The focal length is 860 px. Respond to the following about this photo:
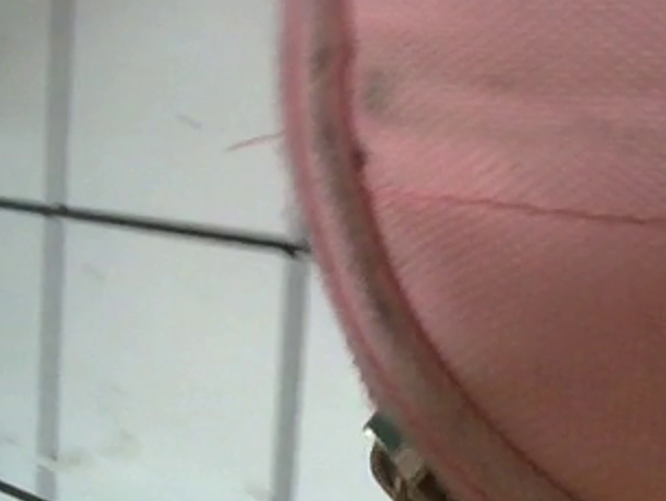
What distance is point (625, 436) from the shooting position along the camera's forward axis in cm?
8.3

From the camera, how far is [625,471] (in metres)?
0.082

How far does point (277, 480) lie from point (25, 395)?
0.110 meters

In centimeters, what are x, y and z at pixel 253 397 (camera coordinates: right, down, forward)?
(-2.2, 4.1, 24.0)

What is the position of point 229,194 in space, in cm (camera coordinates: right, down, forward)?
(-2.8, -1.5, 24.1)

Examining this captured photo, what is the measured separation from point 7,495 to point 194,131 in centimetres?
15.5

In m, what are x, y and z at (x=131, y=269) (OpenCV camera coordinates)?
(-0.061, 0.006, 0.265)

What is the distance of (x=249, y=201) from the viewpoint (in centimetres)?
23.8

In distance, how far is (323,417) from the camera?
22.7 cm

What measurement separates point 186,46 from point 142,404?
108 mm

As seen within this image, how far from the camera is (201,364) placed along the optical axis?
25.1 centimetres

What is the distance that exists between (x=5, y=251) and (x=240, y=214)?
0.107 m

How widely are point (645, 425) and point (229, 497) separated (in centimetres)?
18.3

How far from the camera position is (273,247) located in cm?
23.4

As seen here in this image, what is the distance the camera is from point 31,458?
299mm

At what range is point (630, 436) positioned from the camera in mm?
83

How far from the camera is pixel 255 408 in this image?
0.240m
